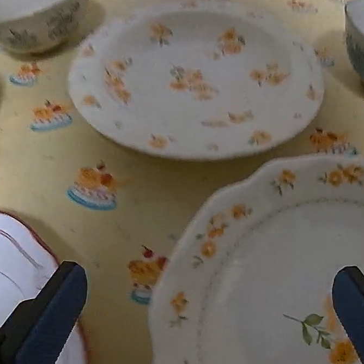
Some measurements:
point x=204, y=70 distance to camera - 0.28 meters.
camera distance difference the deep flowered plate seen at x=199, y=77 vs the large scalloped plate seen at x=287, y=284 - 0.11 meters.
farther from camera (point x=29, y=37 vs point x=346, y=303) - Point x=29, y=37.
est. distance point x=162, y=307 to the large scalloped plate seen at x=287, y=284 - 0.07 meters.
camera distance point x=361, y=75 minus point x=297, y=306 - 0.09 meters.
